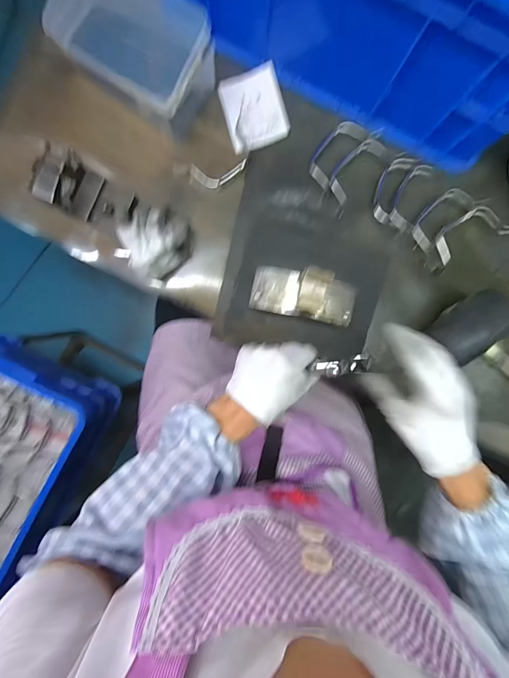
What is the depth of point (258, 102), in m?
0.454
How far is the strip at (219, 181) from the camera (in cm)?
45.1
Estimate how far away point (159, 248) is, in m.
0.400
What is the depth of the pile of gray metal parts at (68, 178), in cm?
41.7
